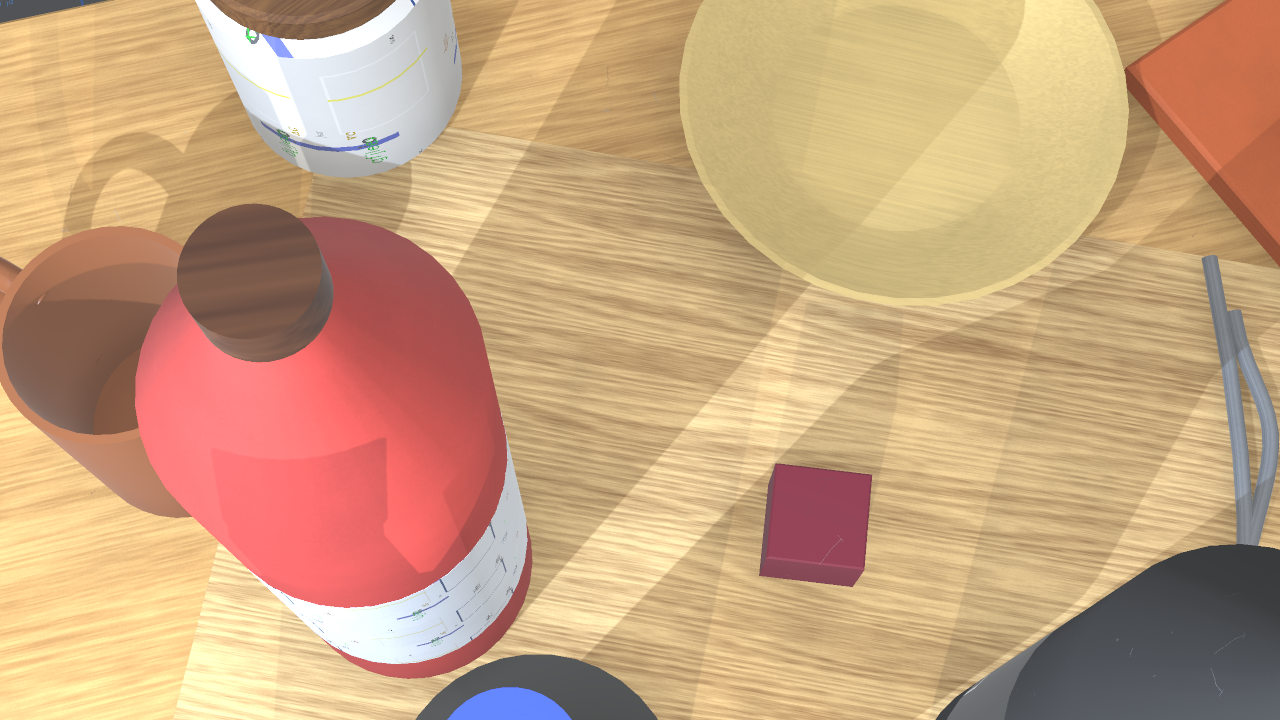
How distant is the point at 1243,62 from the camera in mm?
714

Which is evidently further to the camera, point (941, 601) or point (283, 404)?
point (941, 601)

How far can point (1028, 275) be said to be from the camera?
676 mm

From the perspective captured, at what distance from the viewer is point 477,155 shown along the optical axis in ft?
2.345

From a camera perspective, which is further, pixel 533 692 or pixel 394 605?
pixel 394 605

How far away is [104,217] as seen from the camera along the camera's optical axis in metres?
0.706

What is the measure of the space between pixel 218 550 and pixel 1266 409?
15.81 inches

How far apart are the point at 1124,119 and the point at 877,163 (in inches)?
3.83

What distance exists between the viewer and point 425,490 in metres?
0.431

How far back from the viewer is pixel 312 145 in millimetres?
678

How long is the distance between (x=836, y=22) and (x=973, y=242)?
0.364 ft

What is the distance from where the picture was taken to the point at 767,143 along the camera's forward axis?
0.711 metres

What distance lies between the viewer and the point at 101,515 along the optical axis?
670mm

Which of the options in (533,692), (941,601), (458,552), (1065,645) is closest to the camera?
(533,692)

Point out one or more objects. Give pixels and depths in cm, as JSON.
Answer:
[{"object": "bottle", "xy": [340, 434], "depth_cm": 40.5}]

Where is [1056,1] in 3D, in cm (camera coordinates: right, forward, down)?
(16.8, 71.7, -14.5)

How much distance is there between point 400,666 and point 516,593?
0.156 feet

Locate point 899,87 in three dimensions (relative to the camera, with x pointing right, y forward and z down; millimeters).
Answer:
(105, 721, -111)
